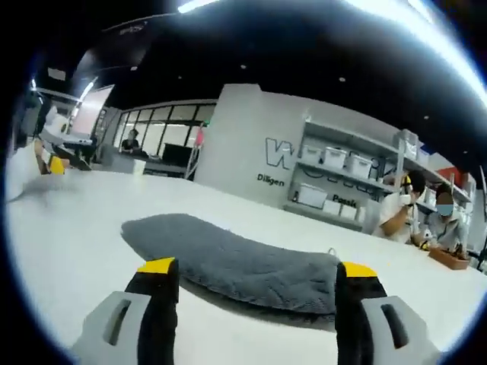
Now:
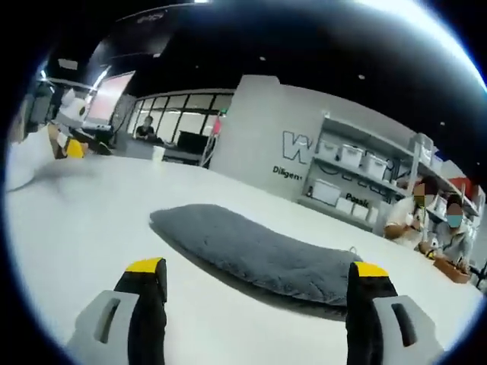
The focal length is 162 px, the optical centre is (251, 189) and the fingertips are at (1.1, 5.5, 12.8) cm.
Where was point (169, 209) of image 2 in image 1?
[140, 219]
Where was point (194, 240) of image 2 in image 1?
[160, 249]
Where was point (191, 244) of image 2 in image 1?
[158, 253]
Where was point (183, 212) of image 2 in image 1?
[153, 222]
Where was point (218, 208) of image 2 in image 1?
[187, 217]
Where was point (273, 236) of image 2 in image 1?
[240, 242]
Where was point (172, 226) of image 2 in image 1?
[141, 236]
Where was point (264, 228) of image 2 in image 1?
[231, 234]
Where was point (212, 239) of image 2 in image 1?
[177, 248]
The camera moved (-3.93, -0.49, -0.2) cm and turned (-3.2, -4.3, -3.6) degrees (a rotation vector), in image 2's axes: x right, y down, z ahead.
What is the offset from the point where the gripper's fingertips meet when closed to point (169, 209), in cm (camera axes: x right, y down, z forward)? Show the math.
In image 1: (140, 219)
Lens distortion: too large to triangulate
Depth by eye ≈ 25.8 cm
Right of the camera ≈ -14.5 cm
Down from the camera ≈ 3.5 cm
Offset = (right, down, depth) − fingertips = (-14.5, 3.5, 25.8) − (1.1, 5.5, 12.8) = (-15.6, -2.0, 13.0) cm
If I closed now, would that point be between the fingertips? no
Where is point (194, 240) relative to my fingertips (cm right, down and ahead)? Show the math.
In image 1: (160, 249)
Lens distortion: too large to triangulate
Depth by eye ≈ 19.6 cm
Right of the camera ≈ -7.6 cm
Down from the camera ≈ 6.8 cm
Offset = (right, down, depth) − fingertips = (-7.6, 6.8, 19.6) − (1.1, 5.5, 12.8) = (-8.7, 1.3, 6.8) cm
If I closed now, would that point be between the fingertips? no
